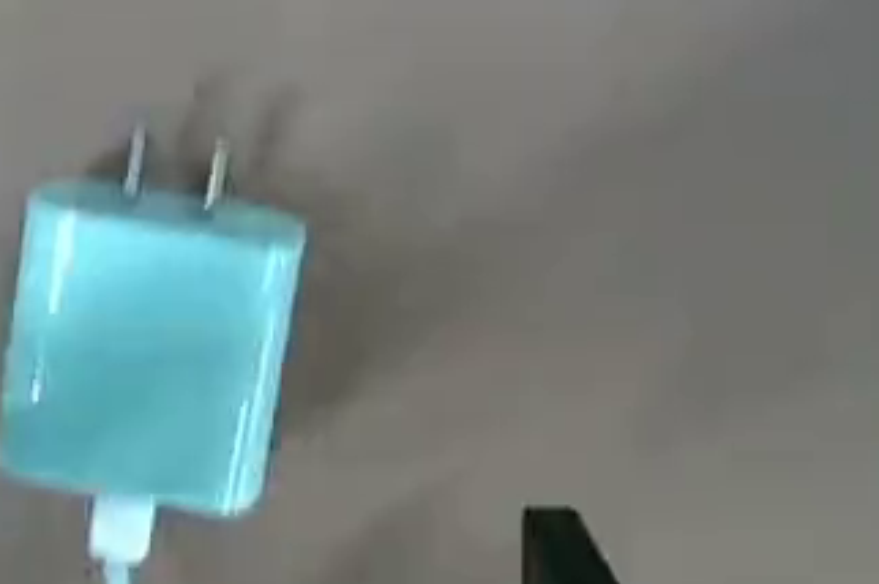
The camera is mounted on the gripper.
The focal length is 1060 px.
### As the gripper's camera sees it, which way, up or down, to aim at the charger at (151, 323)?
up

### Checking alignment with the charger: does the arm go left or right?
left

